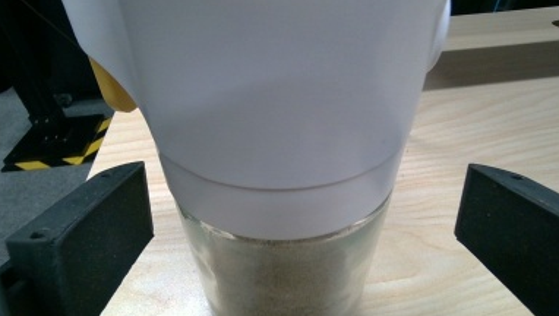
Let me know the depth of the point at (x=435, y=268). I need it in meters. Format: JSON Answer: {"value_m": 0.206}
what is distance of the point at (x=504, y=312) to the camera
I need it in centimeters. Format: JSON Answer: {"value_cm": 18.5}
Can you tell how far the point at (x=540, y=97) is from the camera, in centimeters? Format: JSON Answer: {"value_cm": 35.7}
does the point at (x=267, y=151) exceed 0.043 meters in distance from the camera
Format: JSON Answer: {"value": true}
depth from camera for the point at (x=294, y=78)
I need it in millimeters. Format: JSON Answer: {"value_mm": 70}
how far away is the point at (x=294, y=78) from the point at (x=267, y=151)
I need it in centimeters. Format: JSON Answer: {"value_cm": 2.0}
